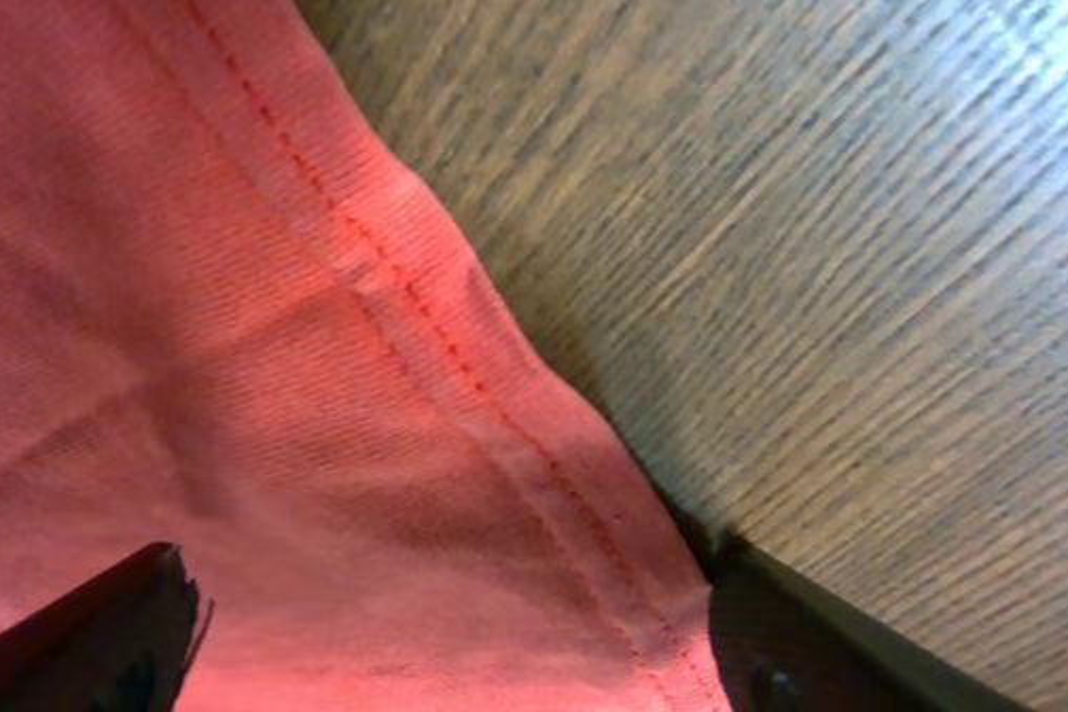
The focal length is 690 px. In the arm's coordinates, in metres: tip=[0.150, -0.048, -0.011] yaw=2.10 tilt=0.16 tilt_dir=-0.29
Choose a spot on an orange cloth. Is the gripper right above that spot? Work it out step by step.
Orange cloth: at (147, 331)
Where the gripper would land: (452, 552)
Error right in the picture ≈ -0.038 m
Error up in the picture ≈ 0.035 m
Picture right, in the arm's axes = (cos(yaw), sin(yaw)) = (cos(2.10), sin(2.10)) = (-0.505, 0.863)
Picture up, in the arm's axes = (-sin(yaw), cos(yaw)) = (-0.863, -0.505)
Move = error right × picture right + error up × picture up = -0.038 × (-0.505, 0.863) + 0.035 × (-0.863, -0.505) = (-0.011, -0.050) m
New position = tip + move = (0.150, -0.048) + (-0.011, -0.050) = (0.139, -0.098) m
Distance to move = √((-0.011)² + (-0.050)²) = 0.051 m
Lined up (within 0.02 m)? 0.051 ≥ 0.02, so no
